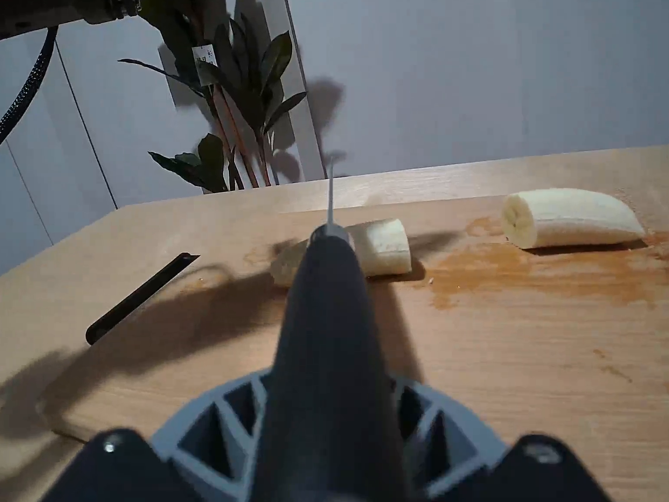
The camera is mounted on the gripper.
The peeled pale banana at column 540, row 217 measures 3.1 centimeters across.
Based on the photo, the length of the peeled pale banana at column 540, row 217 is estimated at 7.1 centimeters.
The depth at the peeled pale banana at column 540, row 217 is 22.3 centimeters.
